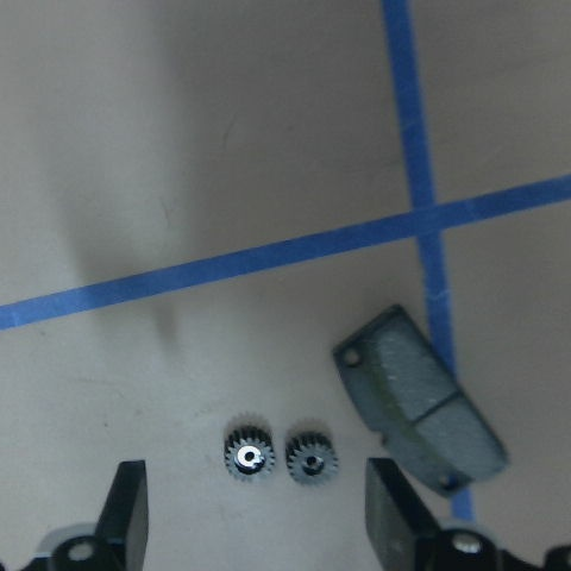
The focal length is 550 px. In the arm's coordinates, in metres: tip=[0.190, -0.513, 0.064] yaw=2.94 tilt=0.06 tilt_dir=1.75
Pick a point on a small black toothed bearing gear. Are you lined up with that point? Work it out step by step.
Small black toothed bearing gear: at (250, 457)
Spot straight below the gripper: (239, 393)
Gap right in the picture ≈ 0.004 m
Gap up in the picture ≈ -0.030 m
Picture right, in the arm's axes = (cos(yaw), sin(yaw)) = (cos(2.94), sin(2.94)) = (-0.980, 0.200)
Picture up, in the arm's axes = (-sin(yaw), cos(yaw)) = (-0.200, -0.980)
Move = gap right × picture right + gap up × picture up = 0.004 × (-0.980, 0.200) + (-0.030) × (-0.200, -0.980) = (0.002, 0.030) m
Target = tip + move = (0.190, -0.513) + (0.002, 0.030) = (0.192, -0.483) m
Length of the move = √(0.002² + 0.030²) = 0.030 m
Lined up (within 0.02 m)? 0.030 ≥ 0.02, so no
